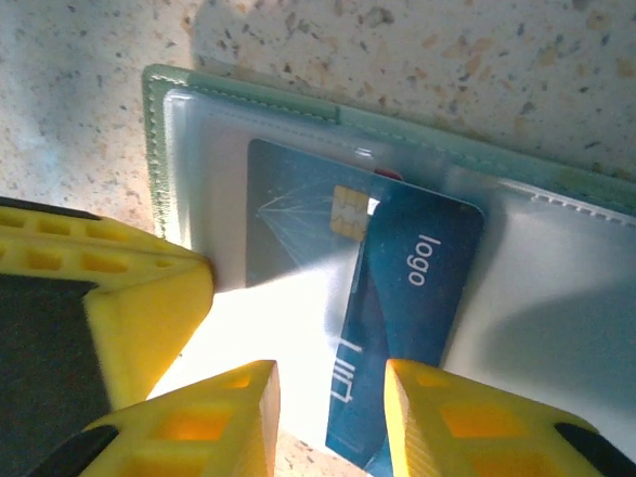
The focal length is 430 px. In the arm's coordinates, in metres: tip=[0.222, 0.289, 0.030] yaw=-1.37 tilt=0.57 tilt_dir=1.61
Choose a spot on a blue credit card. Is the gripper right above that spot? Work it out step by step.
Blue credit card: pixel (411, 317)
Where the gripper would land: (358, 350)
Error right in the picture ≈ 0.013 m
Error up in the picture ≈ 0.015 m
Picture right, in the arm's axes = (cos(yaw), sin(yaw)) = (cos(-1.37), sin(-1.37)) = (0.199, -0.980)
Picture up, in the arm's axes = (-sin(yaw), cos(yaw)) = (0.980, 0.199)
Move = error right · picture right + error up · picture up = 0.013 · (0.199, -0.980) + 0.015 · (0.980, 0.199) = (0.017, -0.010) m
Target = tip + move = (0.222, 0.289) + (0.017, -0.010) = (0.239, 0.279) m
Length of the move = √(0.017² + (-0.010)²) = 0.01972 m
Lined up (within 0.02 m)? 0.01972 < 0.02, so yes
